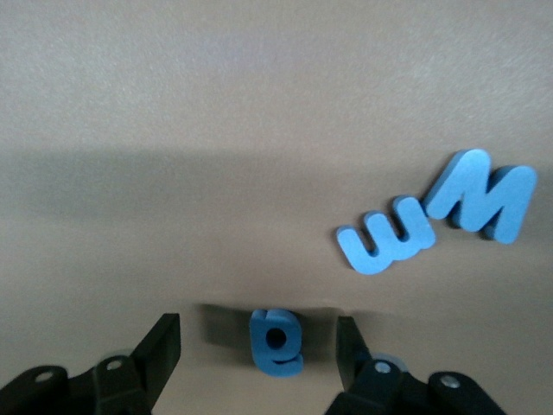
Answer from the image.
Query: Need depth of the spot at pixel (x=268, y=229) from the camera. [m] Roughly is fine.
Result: 0.15m
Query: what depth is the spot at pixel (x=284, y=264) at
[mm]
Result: 153mm
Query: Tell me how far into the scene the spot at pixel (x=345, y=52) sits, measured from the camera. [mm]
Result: 132mm
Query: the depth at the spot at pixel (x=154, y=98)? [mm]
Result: 141mm
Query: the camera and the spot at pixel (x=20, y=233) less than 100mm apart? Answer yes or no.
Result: no
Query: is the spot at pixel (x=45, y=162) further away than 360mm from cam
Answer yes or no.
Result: no
